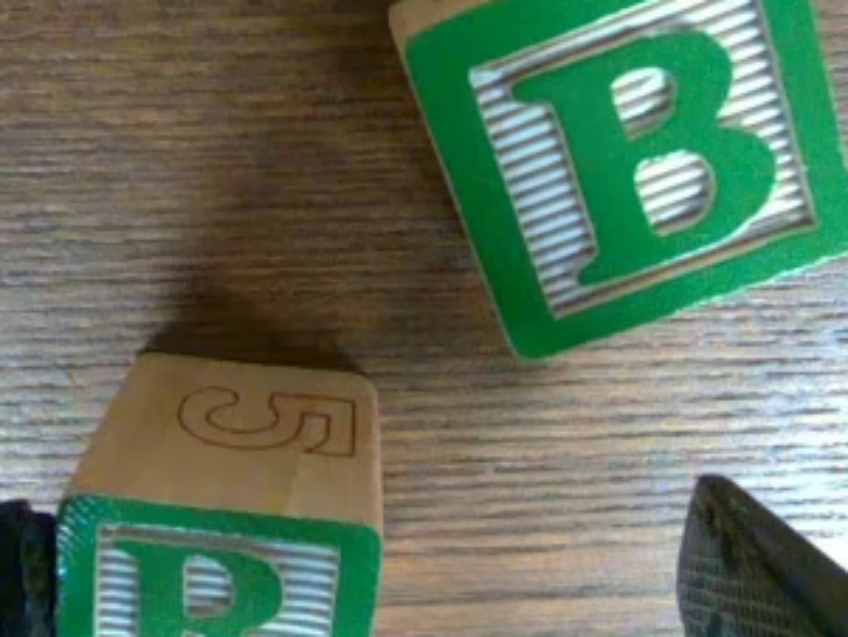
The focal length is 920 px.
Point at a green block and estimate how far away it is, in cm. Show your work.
Pixel: (215, 601)
Endpoints: (57, 613), (373, 613)
Span in the image = 373 - 57 = 316 px
Real span: about 3.0 cm
Distance from the camera = focal length * real span / span in the image = 920 * 3.0 / 316 = 8.7 cm
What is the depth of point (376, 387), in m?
0.113
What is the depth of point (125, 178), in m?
0.107
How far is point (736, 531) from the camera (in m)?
0.080
